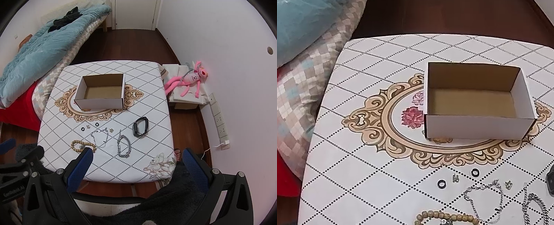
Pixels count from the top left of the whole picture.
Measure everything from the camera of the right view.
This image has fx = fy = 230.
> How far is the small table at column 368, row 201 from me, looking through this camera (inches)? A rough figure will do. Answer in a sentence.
The estimated depth of the small table at column 368, row 201 from the camera is 13 inches.
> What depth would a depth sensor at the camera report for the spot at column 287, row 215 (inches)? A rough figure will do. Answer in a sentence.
The camera sees the spot at column 287, row 215 at a depth of 29 inches.
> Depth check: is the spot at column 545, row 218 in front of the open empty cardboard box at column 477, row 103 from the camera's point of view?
yes
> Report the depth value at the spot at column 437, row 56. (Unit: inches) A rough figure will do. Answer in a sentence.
The scene depth at the spot at column 437, row 56 is 20 inches.
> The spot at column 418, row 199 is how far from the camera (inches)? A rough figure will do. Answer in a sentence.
The z-distance from the camera to the spot at column 418, row 199 is 13 inches.
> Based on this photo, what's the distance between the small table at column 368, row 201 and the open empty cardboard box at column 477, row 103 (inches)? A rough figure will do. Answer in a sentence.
Between the small table at column 368, row 201 and the open empty cardboard box at column 477, row 103, the distance is 11 inches.
